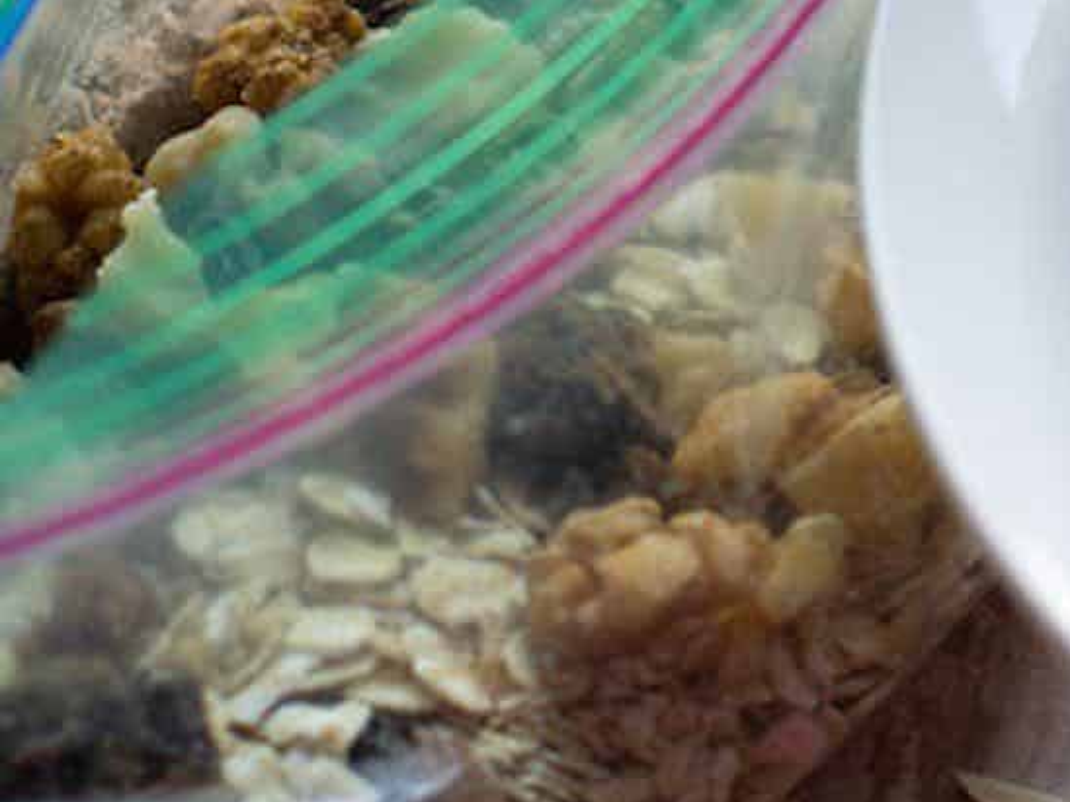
**Question:** Is the breadth of the dark raisin at column 575, row 406 smaller than 0.027 m?
**Answer:** Yes.

**Question:** Depth reading at the dark raisin at column 575, row 406? Roughly is fine.
**Answer:** The depth is 0.41 m.

